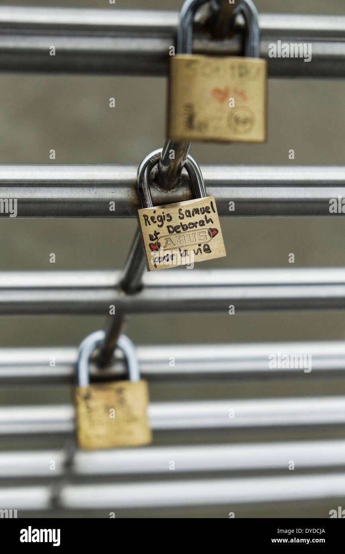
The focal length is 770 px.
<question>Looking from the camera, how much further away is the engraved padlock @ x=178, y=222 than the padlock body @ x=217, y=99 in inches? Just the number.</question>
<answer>2.5</answer>
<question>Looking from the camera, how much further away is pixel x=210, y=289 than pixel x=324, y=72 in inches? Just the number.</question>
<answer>7.2</answer>
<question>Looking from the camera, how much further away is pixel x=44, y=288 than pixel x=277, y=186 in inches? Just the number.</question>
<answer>3.9</answer>
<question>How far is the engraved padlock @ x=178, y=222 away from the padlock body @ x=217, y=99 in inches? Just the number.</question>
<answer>3.5</answer>
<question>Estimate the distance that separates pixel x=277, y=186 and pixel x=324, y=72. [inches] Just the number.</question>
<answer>3.4</answer>
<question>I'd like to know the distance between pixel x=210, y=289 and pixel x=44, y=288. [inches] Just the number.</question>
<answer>5.0</answer>
